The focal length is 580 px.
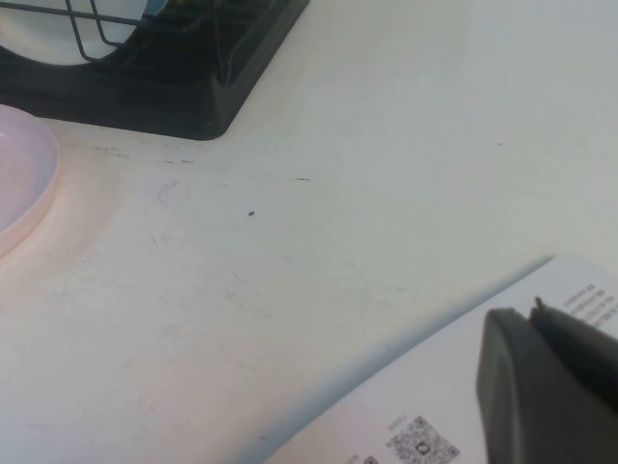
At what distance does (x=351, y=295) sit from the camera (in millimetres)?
290

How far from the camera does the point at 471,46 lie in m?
0.509

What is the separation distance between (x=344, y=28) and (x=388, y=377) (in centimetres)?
39.4

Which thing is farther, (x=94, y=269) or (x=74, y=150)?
(x=74, y=150)

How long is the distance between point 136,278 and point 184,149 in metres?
0.123

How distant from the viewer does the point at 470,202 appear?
34.4 cm

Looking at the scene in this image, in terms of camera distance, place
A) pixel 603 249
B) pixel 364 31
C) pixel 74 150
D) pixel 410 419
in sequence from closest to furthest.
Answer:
pixel 410 419
pixel 603 249
pixel 74 150
pixel 364 31

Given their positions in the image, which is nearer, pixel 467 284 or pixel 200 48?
pixel 467 284

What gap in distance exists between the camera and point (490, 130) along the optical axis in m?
0.405

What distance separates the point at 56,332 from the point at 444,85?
1.089 ft

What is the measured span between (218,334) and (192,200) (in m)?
0.108

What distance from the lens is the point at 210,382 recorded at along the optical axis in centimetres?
25.2

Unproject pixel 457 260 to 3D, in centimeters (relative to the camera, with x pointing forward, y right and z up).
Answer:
(30.7, 8.2, -1.2)

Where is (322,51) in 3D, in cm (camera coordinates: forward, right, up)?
(50.8, 1.8, 16.2)

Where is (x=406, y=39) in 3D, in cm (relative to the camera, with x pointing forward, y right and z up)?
(52.5, 9.4, 17.8)

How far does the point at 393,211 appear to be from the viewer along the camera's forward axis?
1.113ft

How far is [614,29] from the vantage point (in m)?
0.534

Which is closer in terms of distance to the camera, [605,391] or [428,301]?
[605,391]

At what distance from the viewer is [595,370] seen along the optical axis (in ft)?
0.292

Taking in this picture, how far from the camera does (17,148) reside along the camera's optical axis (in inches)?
15.11

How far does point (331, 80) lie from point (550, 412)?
16.33 inches

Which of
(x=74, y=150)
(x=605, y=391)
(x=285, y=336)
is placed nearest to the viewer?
(x=605, y=391)

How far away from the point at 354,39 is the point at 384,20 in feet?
0.171
